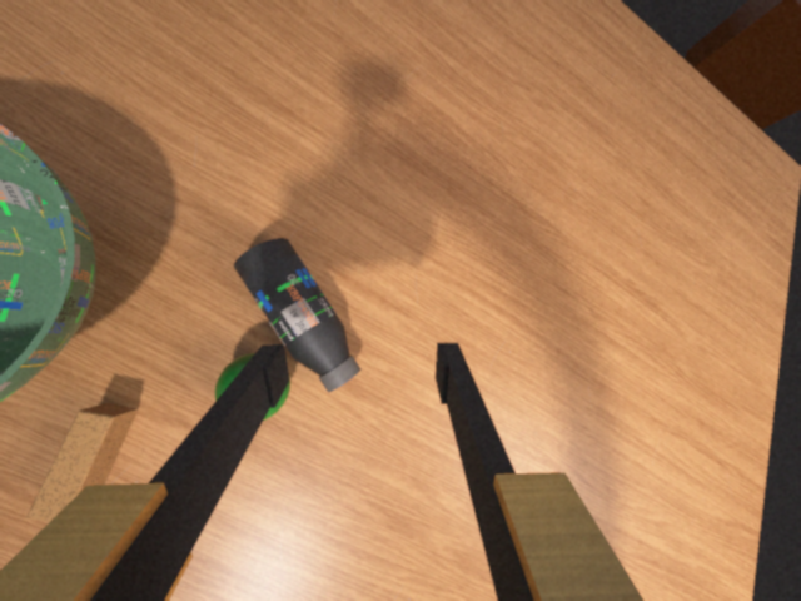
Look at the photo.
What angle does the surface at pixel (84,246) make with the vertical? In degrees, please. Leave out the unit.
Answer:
13
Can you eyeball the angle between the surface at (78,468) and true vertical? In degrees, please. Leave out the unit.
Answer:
90
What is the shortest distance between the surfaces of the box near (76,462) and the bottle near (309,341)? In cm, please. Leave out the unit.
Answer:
10.4
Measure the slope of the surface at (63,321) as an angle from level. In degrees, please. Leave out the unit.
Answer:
82
